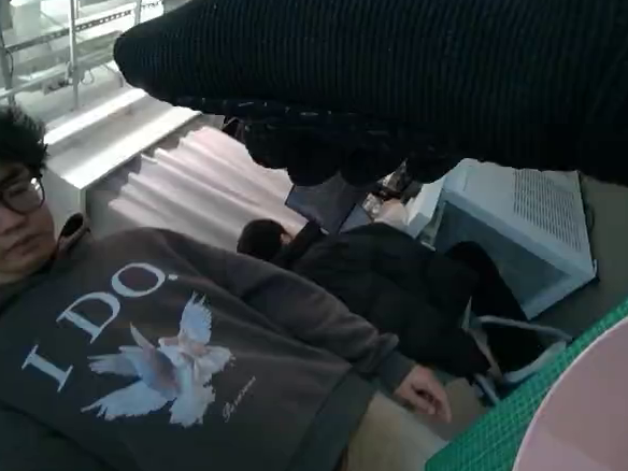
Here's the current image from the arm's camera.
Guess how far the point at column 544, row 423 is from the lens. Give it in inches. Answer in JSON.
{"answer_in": 9.2}
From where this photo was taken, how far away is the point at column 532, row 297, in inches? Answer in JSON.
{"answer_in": 74.9}
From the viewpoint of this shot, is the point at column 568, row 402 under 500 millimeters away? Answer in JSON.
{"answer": true}
